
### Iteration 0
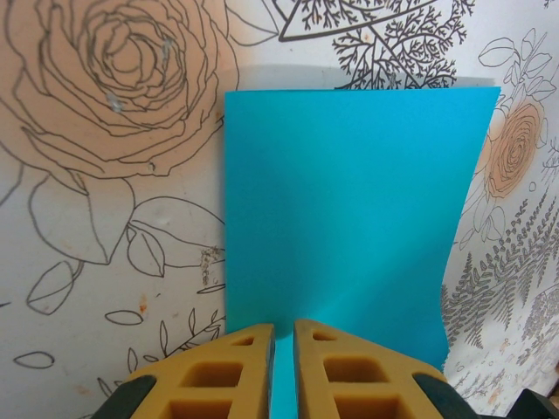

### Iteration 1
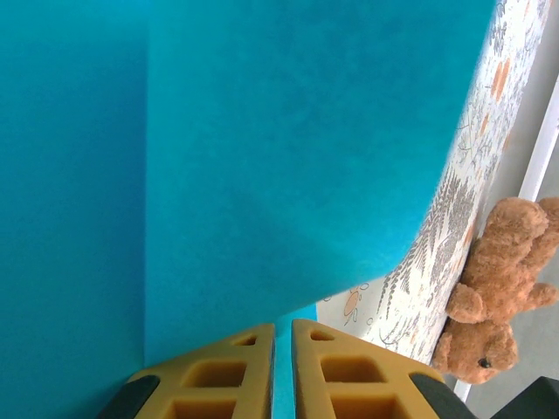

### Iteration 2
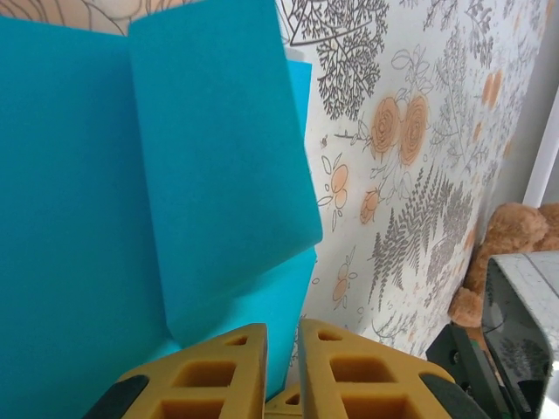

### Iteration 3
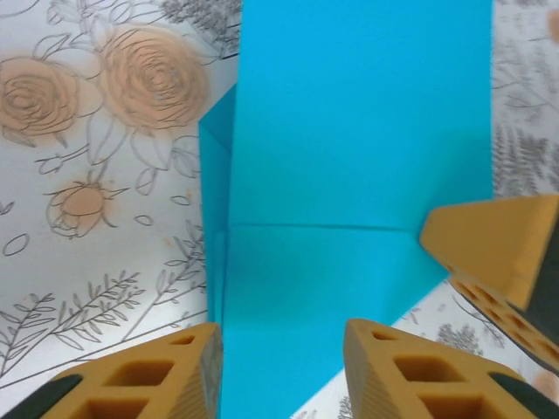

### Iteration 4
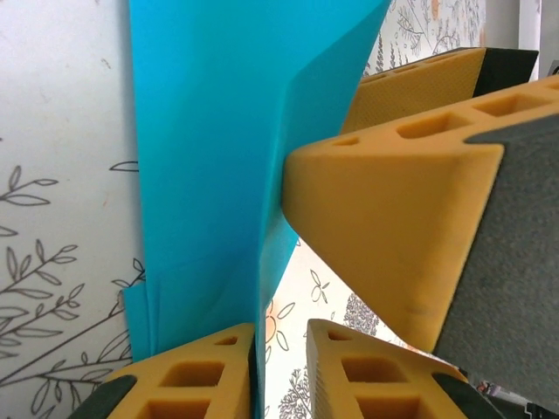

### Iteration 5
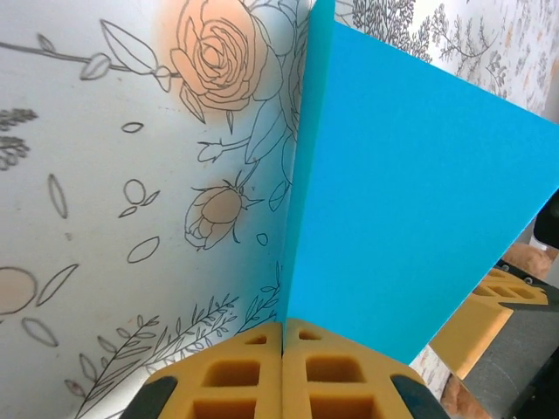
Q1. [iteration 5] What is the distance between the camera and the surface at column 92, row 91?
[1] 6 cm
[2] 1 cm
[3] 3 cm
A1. [1]

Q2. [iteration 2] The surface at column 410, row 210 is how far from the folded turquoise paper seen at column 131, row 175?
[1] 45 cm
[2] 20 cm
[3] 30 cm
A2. [2]

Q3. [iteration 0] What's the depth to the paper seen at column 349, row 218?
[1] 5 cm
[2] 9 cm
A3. [2]

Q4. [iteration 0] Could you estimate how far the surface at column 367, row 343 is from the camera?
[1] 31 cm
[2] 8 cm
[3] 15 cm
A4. [2]

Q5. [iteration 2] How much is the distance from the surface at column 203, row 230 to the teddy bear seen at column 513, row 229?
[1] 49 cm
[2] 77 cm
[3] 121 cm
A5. [1]

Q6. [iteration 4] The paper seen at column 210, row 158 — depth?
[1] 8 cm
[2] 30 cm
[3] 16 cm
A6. [1]

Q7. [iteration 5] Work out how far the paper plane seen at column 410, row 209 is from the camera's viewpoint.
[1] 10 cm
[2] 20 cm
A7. [1]

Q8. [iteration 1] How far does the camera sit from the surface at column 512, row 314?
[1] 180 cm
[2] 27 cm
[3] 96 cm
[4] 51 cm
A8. [4]

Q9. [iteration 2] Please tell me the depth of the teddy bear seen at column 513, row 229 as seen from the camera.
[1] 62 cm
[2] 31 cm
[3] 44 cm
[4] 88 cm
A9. [3]

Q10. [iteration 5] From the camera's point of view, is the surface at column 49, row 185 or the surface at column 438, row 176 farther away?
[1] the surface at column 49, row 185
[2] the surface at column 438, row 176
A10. [2]

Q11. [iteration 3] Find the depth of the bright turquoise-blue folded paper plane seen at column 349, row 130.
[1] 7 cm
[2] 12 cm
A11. [2]

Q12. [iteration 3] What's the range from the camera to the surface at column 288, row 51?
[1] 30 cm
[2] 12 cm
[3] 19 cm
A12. [2]

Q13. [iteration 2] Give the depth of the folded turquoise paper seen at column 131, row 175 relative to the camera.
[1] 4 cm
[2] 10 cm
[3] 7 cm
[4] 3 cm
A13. [3]

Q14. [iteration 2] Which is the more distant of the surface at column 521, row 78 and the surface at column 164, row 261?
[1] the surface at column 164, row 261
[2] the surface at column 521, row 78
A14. [2]

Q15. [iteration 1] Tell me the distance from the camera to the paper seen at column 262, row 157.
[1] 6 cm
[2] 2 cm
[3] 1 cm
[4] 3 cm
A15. [1]

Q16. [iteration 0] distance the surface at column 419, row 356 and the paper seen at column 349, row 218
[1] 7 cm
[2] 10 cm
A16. [2]

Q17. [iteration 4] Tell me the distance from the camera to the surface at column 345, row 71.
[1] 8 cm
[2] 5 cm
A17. [1]

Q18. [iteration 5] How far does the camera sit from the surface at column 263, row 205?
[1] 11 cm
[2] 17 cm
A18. [1]

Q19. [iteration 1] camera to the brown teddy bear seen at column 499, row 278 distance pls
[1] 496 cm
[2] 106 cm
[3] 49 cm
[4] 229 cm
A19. [3]

